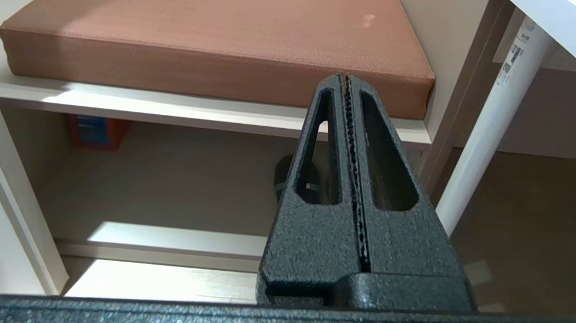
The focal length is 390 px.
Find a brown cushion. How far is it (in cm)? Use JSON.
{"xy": [230, 22], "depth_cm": 66.5}
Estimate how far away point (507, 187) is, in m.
1.121
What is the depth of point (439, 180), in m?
0.667
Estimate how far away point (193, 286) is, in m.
0.804
